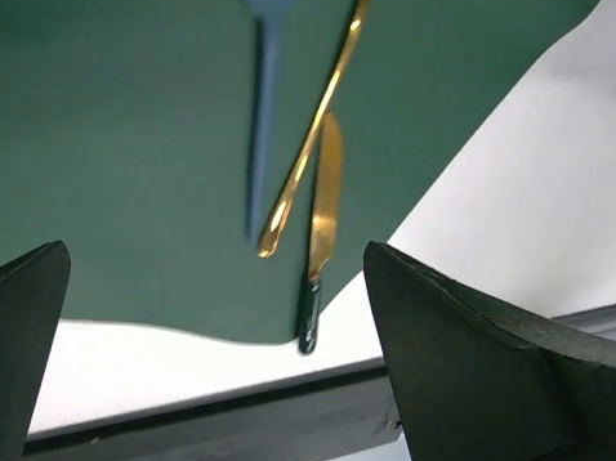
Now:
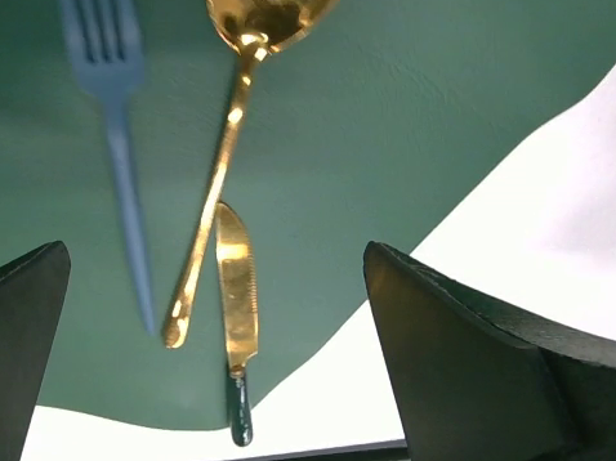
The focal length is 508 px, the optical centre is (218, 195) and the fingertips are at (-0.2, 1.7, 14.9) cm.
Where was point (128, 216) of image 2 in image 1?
[260, 125]
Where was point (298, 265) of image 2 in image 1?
[373, 170]
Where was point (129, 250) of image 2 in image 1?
[253, 158]
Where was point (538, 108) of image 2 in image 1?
[551, 30]
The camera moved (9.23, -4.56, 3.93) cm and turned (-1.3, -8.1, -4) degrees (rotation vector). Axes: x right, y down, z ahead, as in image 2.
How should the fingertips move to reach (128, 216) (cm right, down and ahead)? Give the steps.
Same point in image 1: (260, 125)
Lens distortion: small
With the camera's turn undone = (260, 125) rotated by (1.3, 8.1, 4) degrees = (339, 117)
Shift in x = 339 − 128 = 211 px
Pixels from centre = 339 − 218 = 121 px
Depth = (focal length × move right − pixels from centre × move ahead) ÷ shift = (508 × 9.23 − 121 × 3.93) ÷ 211 = (4688.84 − 475.53) ÷ 211 = 4213.31 ÷ 211 = 20.0 cm
Right of the camera = (x − centre x) × depth ÷ focal length = (128 − 218) × 20.0 ÷ 508 = -3.5 cm
Down from the camera = (y − centre y) × depth ÷ focal length = (216 − 195) × 20.0 ÷ 508 = 0.8 cm
From the fingertips = (right, down, depth) − fingertips = (-3.5, 0.8, 20.0) − (-0.2, 1.7, 14.9) = (-3.3, -0.9, 5.1) cm
Between the fingers? no
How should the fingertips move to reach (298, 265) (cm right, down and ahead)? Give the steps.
Same point in image 1: (373, 170)
Lens distortion: small
With the camera's turn undone = (373, 170) rotated by (1.3, 8.1, 4) degrees = (458, 171)
Shift in x = 458 − 298 = 160 px
Pixels from centre = 458 − 218 = 240 px
Depth = (focal length × move right − pixels from centre × move ahead) ÷ shift = (508 × 9.23 − 240 × 3.93) ÷ 160 = (4688.84 − 943.2) ÷ 160 = 3745.64 ÷ 160 = 23.4 cm
Right of the camera = (x − centre x) × depth ÷ focal length = (298 − 218) × 23.4 ÷ 508 = 3.7 cm
Down from the camera = (y − centre y) × depth ÷ focal length = (265 − 195) × 23.4 ÷ 508 = 3.2 cm
From the fingertips = (right, down, depth) − fingertips = (3.7, 3.2, 23.4) − (-0.2, 1.7, 14.9) = (3.9, 1.5, 8.5) cm
Between the fingers? no
